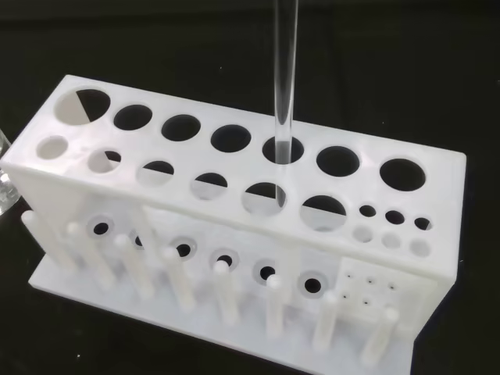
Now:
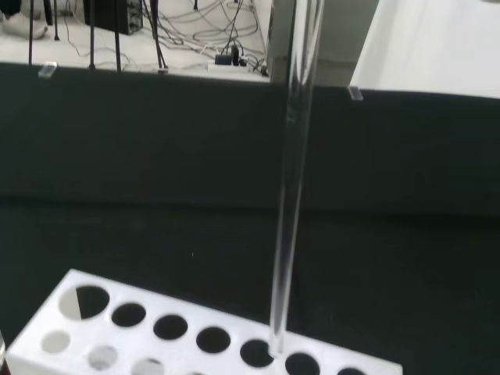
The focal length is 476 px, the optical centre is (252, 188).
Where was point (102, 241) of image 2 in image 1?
[121, 60]
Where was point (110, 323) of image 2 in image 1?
[112, 126]
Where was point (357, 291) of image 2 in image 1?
[417, 95]
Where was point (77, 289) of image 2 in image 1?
[76, 95]
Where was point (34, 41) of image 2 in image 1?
out of view
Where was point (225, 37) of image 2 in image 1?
out of view
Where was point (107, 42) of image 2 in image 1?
out of view
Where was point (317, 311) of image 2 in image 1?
[367, 119]
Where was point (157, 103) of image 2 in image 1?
out of view
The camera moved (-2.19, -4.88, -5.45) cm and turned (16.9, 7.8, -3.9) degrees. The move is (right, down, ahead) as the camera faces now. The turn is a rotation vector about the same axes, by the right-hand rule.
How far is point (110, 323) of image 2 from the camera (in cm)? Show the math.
In image 1: (112, 126)
Lens distortion: small
Corrected for the turn = (112, 126) rotated by (-16.9, -7.8, 3.9) degrees = (37, 256)
Shift in x = 37 − 110 = -73 px
Pixels from centre = 37 − 252 = -215 px
Depth = (focal length × move right − pixels from centre × move ahead) / shift = (476 × (-2.19) − (-215) × (-5.45)) / (-73) = (-1042.44 − 1171.75) / (-73) = -2214.19 / (-73) = 30.3 cm
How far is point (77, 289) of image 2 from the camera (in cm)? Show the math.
In image 1: (76, 95)
Lens distortion: small
Corrected for the turn = (76, 95) rotated by (-16.9, -7.8, 3.9) degrees = (4, 221)
Shift in x = 4 − 77 = -73 px
Pixels from centre = 4 − 252 = -248 px
Depth = (focal length × move right − pixels from centre × move ahead) / shift = (476 × (-2.19) − (-248) × (-5.45)) / (-73) = (-1042.44 − 1351.6) / (-73) = -2394.04 / (-73) = 32.8 cm
